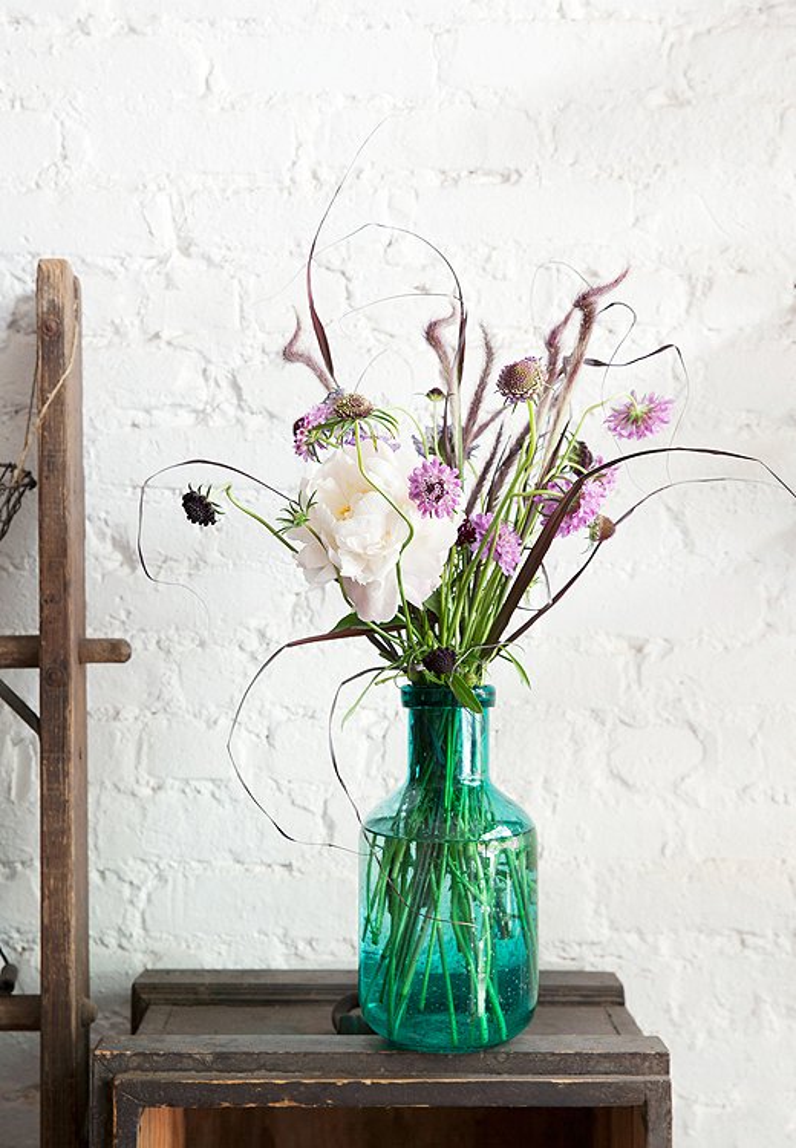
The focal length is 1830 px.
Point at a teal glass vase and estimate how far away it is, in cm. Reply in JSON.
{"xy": [449, 891], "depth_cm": 127.7}
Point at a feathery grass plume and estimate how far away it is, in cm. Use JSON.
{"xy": [571, 362], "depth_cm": 129.1}
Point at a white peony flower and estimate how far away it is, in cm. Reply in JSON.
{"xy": [371, 531], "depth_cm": 121.4}
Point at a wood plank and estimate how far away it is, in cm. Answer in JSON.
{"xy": [378, 1058], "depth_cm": 129.3}
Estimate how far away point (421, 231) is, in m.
1.551
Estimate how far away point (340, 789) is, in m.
1.541
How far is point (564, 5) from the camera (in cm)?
155.1
